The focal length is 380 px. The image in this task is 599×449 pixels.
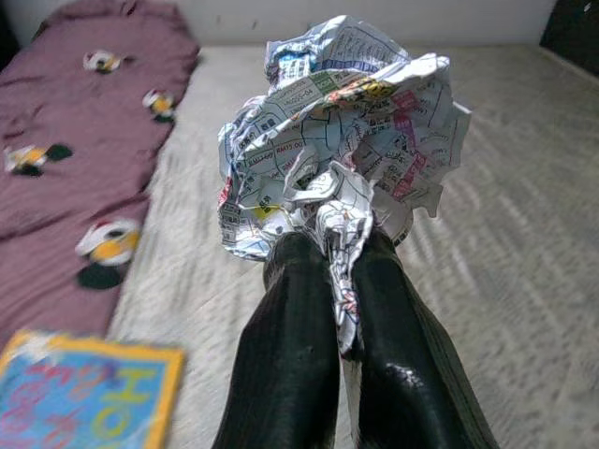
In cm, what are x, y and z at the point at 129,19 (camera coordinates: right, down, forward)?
(-50.2, -59.4, 110.8)

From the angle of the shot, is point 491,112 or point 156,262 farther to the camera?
point 491,112

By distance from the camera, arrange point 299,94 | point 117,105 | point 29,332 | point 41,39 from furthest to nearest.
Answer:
1. point 41,39
2. point 117,105
3. point 29,332
4. point 299,94

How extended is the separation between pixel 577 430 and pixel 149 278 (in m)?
0.529

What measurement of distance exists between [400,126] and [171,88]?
37.43 inches

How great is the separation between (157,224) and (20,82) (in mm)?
636

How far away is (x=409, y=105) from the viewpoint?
107mm

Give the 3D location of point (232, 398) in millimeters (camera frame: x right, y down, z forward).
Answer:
(-11, 27, 58)

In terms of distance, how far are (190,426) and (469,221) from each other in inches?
20.06

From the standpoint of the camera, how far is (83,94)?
888mm

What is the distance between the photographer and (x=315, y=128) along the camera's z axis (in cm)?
10.6

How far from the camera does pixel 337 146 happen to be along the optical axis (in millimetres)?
107

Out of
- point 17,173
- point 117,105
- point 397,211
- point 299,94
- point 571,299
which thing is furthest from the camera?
point 117,105

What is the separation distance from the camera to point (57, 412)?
0.371 m

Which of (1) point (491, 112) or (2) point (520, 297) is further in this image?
(1) point (491, 112)

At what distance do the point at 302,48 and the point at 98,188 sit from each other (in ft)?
2.069

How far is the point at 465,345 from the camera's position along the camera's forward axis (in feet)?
1.507

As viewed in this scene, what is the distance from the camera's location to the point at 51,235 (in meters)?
0.553

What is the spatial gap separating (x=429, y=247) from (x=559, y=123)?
0.606 meters

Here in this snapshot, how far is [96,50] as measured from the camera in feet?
3.347

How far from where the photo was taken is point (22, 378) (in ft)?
1.260

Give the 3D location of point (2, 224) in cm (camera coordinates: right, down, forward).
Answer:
(-44.4, 0.3, 56.4)

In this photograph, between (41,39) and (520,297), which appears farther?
(41,39)
